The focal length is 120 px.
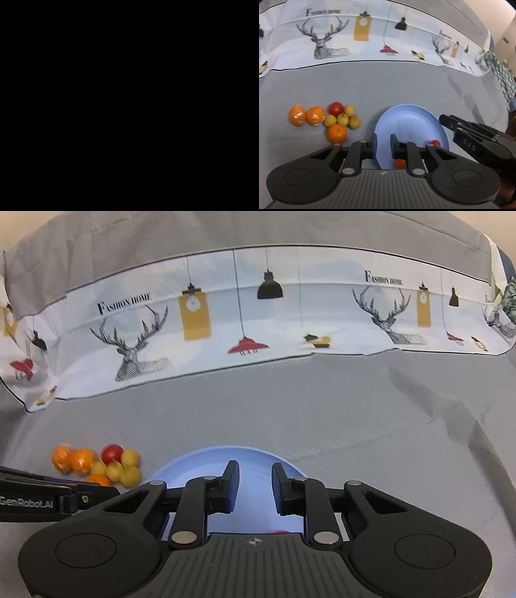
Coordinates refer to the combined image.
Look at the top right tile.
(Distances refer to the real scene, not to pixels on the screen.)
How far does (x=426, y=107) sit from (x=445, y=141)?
0.116m

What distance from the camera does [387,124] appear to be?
0.260 metres

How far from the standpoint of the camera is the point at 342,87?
283 millimetres

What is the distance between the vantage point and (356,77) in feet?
1.026

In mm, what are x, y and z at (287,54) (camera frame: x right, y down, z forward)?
(-313, -172, 263)

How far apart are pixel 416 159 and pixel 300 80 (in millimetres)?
312

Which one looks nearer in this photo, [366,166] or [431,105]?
[366,166]

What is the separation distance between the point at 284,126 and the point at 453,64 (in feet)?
2.729

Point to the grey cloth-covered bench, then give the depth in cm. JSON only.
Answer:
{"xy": [387, 85], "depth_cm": 33.6}

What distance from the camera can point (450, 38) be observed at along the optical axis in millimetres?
547

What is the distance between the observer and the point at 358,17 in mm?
339

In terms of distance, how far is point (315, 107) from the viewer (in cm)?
20.8

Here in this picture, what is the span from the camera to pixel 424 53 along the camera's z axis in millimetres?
515

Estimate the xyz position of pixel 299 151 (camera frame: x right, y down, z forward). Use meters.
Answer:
(-0.162, 0.082, 0.175)

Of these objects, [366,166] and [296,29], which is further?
[296,29]

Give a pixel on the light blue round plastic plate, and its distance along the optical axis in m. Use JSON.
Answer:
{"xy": [403, 119], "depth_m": 0.286}

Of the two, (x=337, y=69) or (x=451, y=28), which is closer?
(x=337, y=69)

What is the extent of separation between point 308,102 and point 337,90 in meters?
0.078

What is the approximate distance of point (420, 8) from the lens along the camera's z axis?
0.373m
